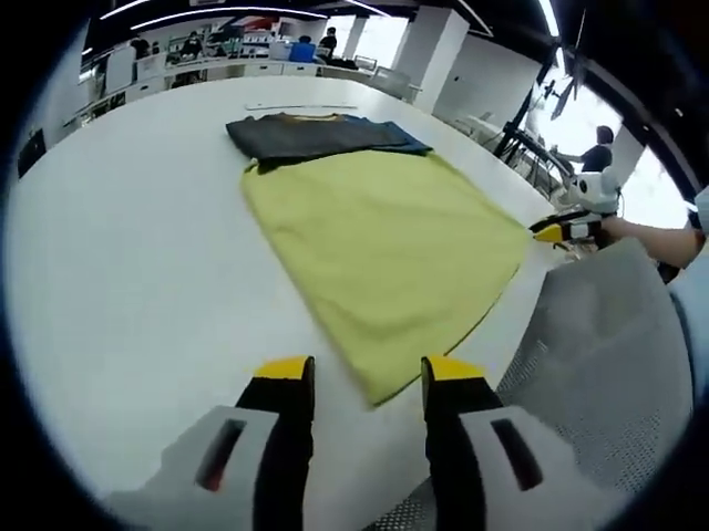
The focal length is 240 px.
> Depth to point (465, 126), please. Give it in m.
2.570 m from the camera.
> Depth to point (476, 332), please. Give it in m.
0.170 m from the camera.
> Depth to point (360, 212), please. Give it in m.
0.222 m from the camera.
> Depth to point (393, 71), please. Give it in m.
2.257 m from the camera.
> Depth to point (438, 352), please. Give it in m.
0.150 m from the camera.
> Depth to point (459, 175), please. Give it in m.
0.379 m from the camera.
